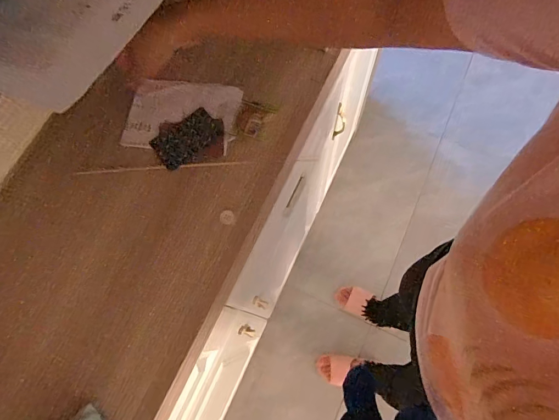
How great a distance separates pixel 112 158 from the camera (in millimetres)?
465

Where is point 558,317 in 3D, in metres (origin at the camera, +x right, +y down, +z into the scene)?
(0.149, 0.057, 0.191)

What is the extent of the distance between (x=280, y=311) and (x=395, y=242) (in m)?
0.562

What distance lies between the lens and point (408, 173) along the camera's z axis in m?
1.541

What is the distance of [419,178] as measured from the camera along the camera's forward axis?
1.537m

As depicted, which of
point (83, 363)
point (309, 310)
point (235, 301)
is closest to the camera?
point (83, 363)

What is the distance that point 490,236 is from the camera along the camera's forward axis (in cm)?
22.6

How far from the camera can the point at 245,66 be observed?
48.6 cm

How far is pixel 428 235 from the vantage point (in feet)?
4.971

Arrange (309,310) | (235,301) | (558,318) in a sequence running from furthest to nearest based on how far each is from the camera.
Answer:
(309,310) > (235,301) > (558,318)

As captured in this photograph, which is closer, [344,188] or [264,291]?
[264,291]

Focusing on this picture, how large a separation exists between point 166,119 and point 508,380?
0.454 m

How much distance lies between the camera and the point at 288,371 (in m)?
1.324

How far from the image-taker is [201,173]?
459 mm

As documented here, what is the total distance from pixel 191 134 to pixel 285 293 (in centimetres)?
103.1

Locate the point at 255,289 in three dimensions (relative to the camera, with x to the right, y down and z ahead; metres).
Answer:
(-0.081, 0.263, 1.188)

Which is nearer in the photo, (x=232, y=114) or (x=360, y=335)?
(x=232, y=114)

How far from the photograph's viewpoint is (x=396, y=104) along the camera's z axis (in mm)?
1464

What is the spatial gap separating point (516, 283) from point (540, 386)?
0.179 feet

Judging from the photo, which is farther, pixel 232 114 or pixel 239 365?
pixel 239 365

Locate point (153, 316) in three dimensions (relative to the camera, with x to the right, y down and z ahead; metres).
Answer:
(-0.159, 0.135, 0.452)

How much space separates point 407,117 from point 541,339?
4.649 ft

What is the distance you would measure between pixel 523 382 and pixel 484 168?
1.509 m
